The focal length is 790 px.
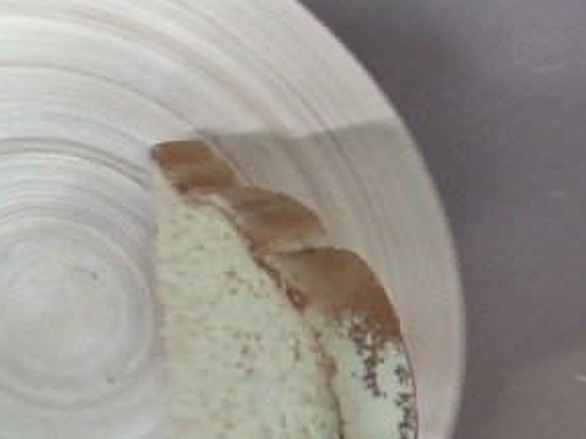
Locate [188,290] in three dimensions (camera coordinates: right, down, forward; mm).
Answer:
(-26, 18, 209)

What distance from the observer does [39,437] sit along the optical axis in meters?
0.33

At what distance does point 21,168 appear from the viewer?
0.960ft

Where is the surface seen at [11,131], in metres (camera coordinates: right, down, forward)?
(-0.096, -0.030, 0.287)

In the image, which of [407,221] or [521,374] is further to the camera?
[521,374]

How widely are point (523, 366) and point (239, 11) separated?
0.18m

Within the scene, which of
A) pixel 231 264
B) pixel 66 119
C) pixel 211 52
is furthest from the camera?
pixel 66 119

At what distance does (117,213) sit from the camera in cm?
29.4

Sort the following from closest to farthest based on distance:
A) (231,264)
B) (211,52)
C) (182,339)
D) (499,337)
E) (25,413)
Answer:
(231,264)
(182,339)
(211,52)
(499,337)
(25,413)

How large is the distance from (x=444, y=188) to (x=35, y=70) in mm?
146

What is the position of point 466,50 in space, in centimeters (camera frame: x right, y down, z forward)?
(6.2, -6.0, 27.4)

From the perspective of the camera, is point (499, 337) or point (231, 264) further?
point (499, 337)

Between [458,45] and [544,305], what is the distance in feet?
0.35

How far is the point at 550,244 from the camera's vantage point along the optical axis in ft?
0.96

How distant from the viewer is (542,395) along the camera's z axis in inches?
12.28

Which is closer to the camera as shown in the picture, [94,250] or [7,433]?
[94,250]

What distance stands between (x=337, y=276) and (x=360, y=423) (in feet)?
0.10

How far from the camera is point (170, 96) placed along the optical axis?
0.27 metres

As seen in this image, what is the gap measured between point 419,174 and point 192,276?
0.267 ft

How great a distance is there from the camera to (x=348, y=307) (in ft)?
0.51

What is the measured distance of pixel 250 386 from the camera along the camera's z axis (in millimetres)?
183

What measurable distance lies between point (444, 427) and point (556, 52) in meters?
0.14

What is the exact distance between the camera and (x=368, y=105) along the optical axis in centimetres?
24.3
